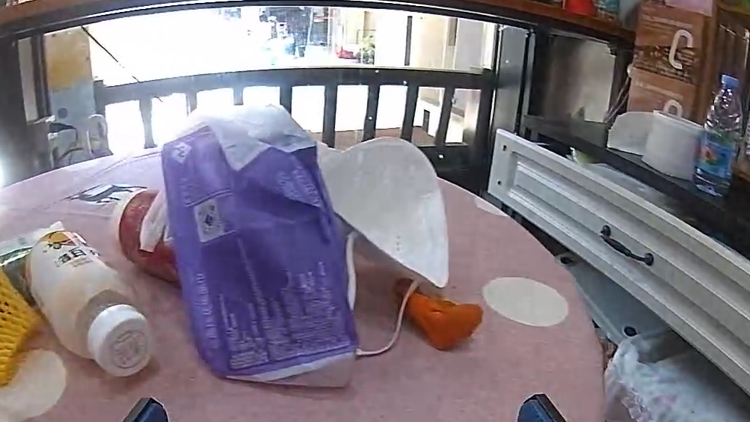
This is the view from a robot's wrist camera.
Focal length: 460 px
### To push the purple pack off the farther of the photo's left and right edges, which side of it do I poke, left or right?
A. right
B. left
B.

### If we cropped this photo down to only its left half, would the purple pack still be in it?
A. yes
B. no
A.

